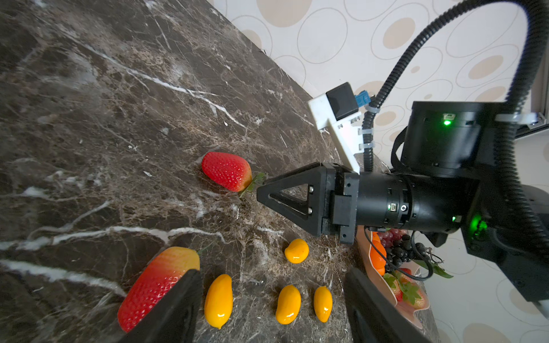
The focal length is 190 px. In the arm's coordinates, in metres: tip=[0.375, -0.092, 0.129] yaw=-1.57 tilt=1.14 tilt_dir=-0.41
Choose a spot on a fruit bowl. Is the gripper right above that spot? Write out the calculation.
Fruit bowl: pixel (363, 247)
Where the gripper would land: (180, 285)
Gap right in the picture ≈ 0.288 m
Gap up in the picture ≈ 0.056 m
Picture right, in the arm's axes = (cos(yaw), sin(yaw)) = (cos(-1.57), sin(-1.57)) = (0.001, -1.000)
Picture up, in the arm's axes = (-sin(yaw), cos(yaw)) = (1.000, 0.001)
Move = gap right × picture right + gap up × picture up = 0.288 × (0.001, -1.000) + 0.056 × (1.000, 0.001) = (0.056, -0.288) m
New position = tip + move = (0.375, -0.092) + (0.056, -0.288) = (0.431, -0.380) m
Length of the move = √(0.056² + (-0.288)²) = 0.293 m
Lined up (within 0.02 m)? 0.293 ≥ 0.02, so no
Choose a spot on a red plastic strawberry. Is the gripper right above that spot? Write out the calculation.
Red plastic strawberry: pixel (226, 168)
Where the gripper would land: (180, 285)
Gap right in the picture ≈ 0.017 m
Gap up in the picture ≈ 0.108 m
Picture right, in the arm's axes = (cos(yaw), sin(yaw)) = (cos(-1.57), sin(-1.57)) = (0.001, -1.000)
Picture up, in the arm's axes = (-sin(yaw), cos(yaw)) = (1.000, 0.001)
Move = gap right × picture right + gap up × picture up = 0.017 × (0.001, -1.000) + 0.108 × (1.000, 0.001) = (0.108, -0.017) m
New position = tip + move = (0.375, -0.092) + (0.108, -0.017) = (0.483, -0.109) m
Length of the move = √(0.108² + (-0.017)²) = 0.109 m
Lined up (within 0.02 m)? 0.109 ≥ 0.02, so no
